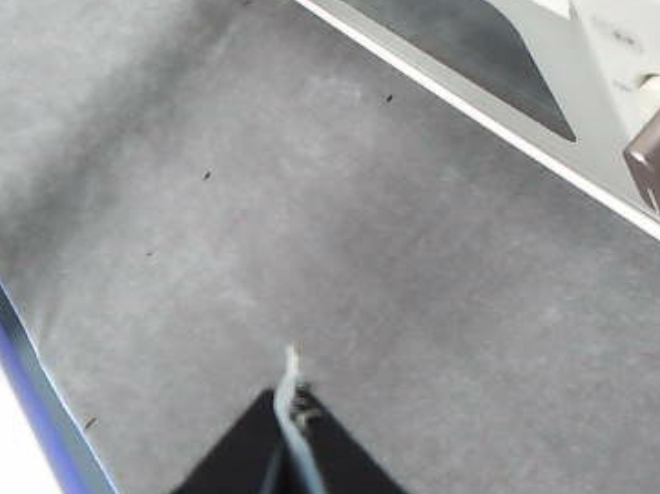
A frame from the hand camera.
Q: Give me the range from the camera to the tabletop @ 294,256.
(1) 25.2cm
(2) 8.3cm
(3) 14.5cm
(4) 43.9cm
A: (4)
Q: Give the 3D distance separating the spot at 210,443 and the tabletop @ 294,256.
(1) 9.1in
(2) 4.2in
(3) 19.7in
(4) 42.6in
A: (2)
